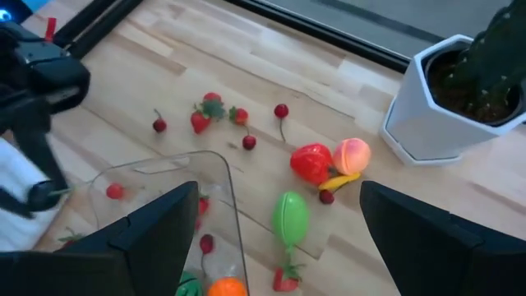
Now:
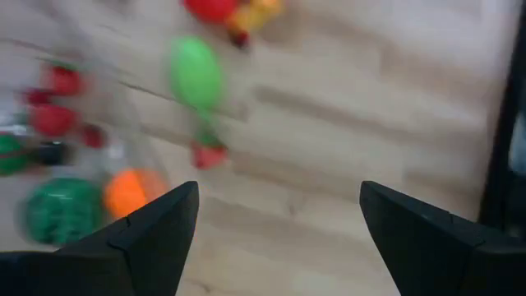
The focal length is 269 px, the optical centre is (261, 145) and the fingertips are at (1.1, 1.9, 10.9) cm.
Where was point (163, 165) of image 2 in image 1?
[247, 281]
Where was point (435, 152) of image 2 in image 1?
out of view
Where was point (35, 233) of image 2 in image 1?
out of view
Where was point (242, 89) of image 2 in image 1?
[320, 234]
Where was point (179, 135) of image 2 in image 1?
[268, 259]
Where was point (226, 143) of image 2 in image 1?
[300, 275]
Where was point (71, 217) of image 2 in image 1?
out of view
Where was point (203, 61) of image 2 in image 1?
[298, 209]
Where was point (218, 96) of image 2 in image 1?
[302, 237]
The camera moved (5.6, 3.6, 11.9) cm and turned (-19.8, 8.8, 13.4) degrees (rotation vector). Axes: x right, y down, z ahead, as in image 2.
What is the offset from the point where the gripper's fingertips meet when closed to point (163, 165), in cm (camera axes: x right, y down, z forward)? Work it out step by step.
In image 1: (247, 281)
Lens distortion: small
Corrected for the turn = (247, 281) rotated by (19.8, -8.8, -13.4) degrees = (228, 184)
Shift in x = 228 − 163 = 65 px
Pixels from centre = 228 − 261 = -33 px
Depth = (focal length × move right − pixels from centre × move ahead) ÷ shift = (269 × 5.6 − (-33) × 11.9) ÷ 65 = (1506.4 − (-392.7)) ÷ 65 = 1899.1 ÷ 65 = 29.2 cm
Right of the camera ≈ -10.8 cm
Down from the camera ≈ 2.2 cm
From the fingertips = (right, down, depth) − fingertips = (-10.8, 2.2, 29.2) − (1.1, 1.9, 10.9) = (-11.9, 0.3, 18.3) cm
If I closed now, would that point be between the fingertips? no
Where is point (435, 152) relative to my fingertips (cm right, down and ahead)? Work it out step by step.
In image 1: out of view, so can't triangulate
Estimated depth ≈ 30.2 cm
Right of the camera ≈ 19.7 cm
Down from the camera ≈ 0.8 cm
From the fingertips = (right, down, depth) − fingertips = (19.7, 0.8, 30.2) − (1.1, 1.9, 10.9) = (18.6, -1.1, 19.3) cm
If I closed now, would that point be between the fingertips? no
